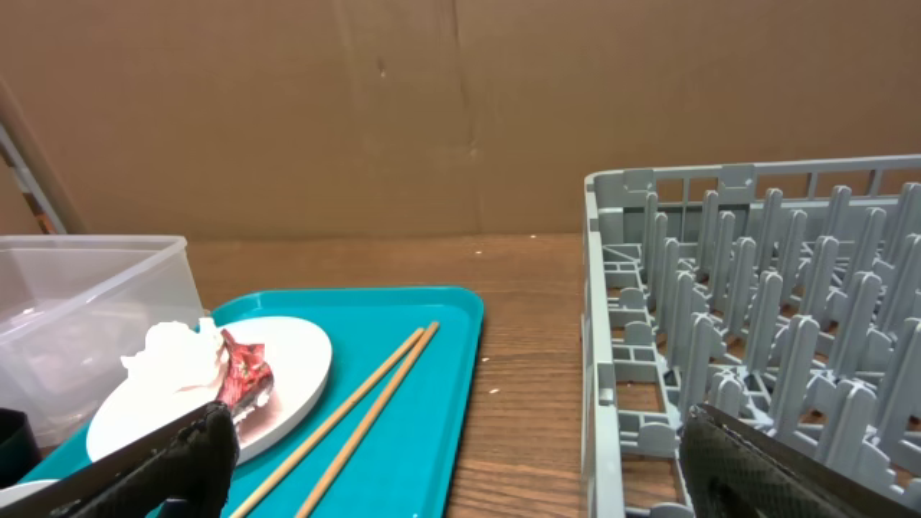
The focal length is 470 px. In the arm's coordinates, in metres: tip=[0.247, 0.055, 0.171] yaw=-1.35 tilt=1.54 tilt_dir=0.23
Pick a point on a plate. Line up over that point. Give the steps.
Plate: at (133, 415)
Going straight down, the gripper lands: below the picture
Error right in the picture ≈ -0.291 m
Error up in the picture ≈ 0.208 m
Picture right, in the arm's axes = (cos(yaw), sin(yaw)) = (cos(-1.35), sin(-1.35)) = (0.219, -0.976)
Picture up, in the arm's axes = (-sin(yaw), cos(yaw)) = (0.976, 0.219)
Move = error right × picture right + error up × picture up = -0.291 × (0.219, -0.976) + 0.208 × (0.976, 0.219) = (0.139, 0.330) m
Goal = tip + move = (0.247, 0.055) + (0.139, 0.330) = (0.386, 0.385) m
Distance to move = √(0.139² + 0.330²) = 0.358 m
Lined up before moving (within 0.02 m)? 0.358 ≥ 0.02, so no
